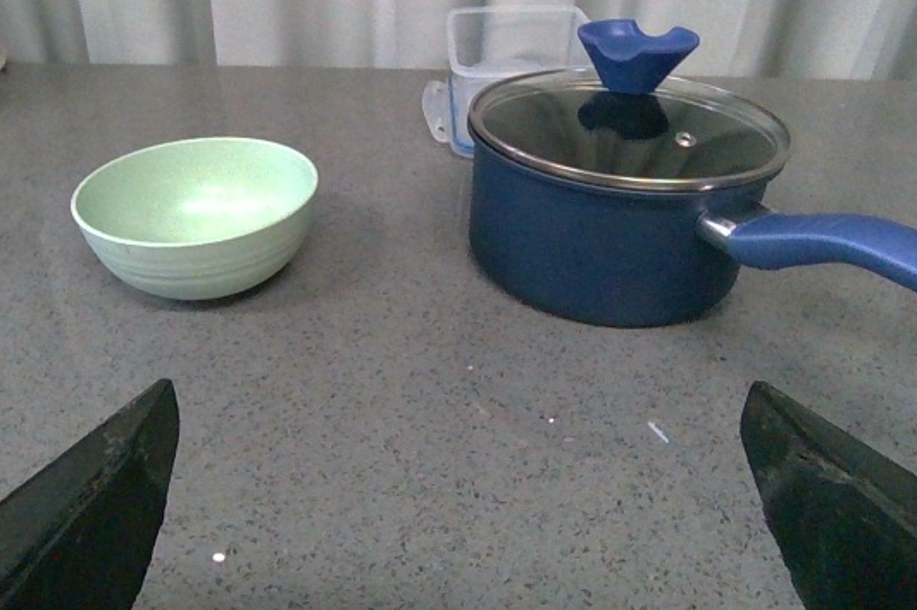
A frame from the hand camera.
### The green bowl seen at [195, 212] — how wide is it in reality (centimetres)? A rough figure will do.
12

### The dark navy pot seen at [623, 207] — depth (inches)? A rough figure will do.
13

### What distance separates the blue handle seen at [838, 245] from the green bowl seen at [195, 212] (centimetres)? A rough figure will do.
35

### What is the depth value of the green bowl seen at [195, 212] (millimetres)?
440

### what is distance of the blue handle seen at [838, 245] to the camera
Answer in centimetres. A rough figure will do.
27

